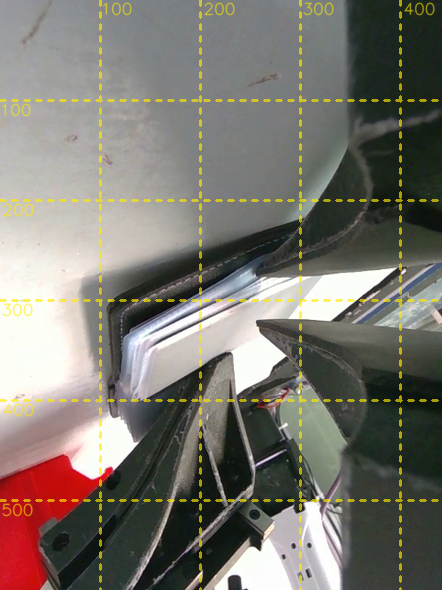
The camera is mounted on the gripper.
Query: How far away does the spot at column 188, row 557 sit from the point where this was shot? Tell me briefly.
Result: About 19 cm from the camera.
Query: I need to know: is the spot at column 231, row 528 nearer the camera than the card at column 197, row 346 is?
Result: nope
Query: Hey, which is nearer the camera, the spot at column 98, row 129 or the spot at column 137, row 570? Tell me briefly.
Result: The spot at column 98, row 129, it seems.
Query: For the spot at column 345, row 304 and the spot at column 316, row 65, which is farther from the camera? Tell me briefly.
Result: Looks like the spot at column 345, row 304.
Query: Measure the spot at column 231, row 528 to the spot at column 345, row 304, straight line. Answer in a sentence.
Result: It's about 18 cm.
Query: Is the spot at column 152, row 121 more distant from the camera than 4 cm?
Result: yep
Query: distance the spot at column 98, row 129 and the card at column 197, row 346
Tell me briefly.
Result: About 11 cm apart.
